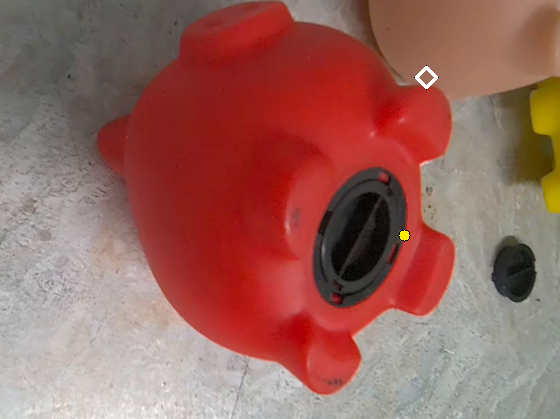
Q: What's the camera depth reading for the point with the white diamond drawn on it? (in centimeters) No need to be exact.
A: 27 cm.
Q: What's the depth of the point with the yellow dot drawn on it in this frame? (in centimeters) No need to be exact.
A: 18 cm.
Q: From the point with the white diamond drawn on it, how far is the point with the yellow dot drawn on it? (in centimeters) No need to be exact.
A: 12 cm.
